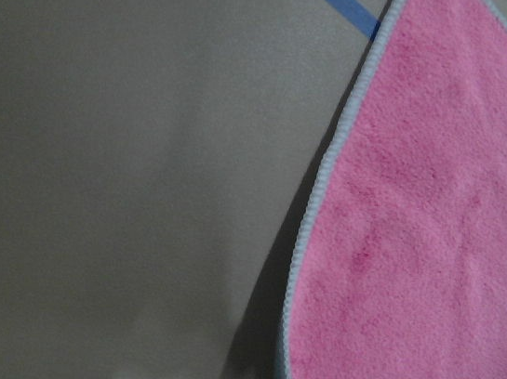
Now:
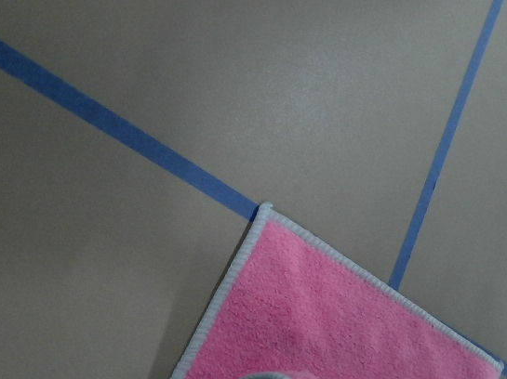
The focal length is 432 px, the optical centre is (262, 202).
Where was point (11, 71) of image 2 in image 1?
out of view
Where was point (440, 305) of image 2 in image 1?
out of view
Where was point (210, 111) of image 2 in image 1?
out of view
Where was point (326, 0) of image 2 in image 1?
out of view
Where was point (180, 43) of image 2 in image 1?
out of view
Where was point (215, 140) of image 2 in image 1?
out of view
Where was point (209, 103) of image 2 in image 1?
out of view
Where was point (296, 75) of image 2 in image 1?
out of view
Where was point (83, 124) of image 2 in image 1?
out of view
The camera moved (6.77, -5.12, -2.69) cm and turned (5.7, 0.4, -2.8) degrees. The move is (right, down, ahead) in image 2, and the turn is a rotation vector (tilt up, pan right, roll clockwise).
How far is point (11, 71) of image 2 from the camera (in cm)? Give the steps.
Match in image 1: out of view, so can't triangulate
Depth by eye ≈ 18.1 cm
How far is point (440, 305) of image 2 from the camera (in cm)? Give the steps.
Match in image 1: out of view, so can't triangulate
Depth by eye ≈ 30.3 cm
